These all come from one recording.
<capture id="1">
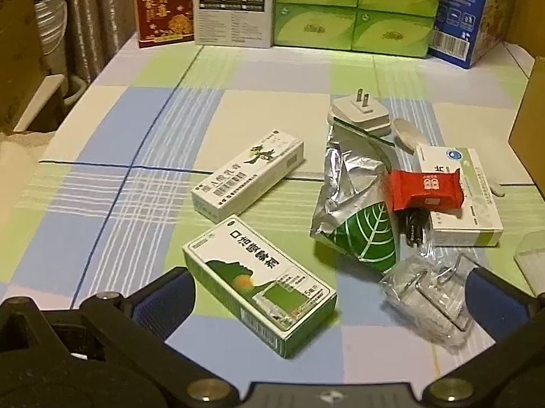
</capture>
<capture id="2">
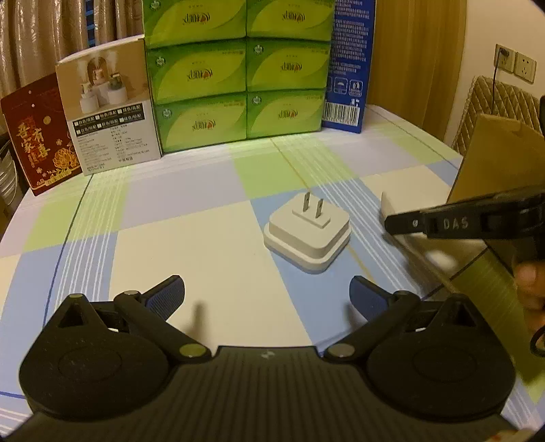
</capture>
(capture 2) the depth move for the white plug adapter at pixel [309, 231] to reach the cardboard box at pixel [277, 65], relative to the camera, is farther
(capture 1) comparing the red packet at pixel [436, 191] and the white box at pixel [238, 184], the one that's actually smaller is the red packet.
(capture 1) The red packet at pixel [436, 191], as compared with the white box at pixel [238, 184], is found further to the right in the image.
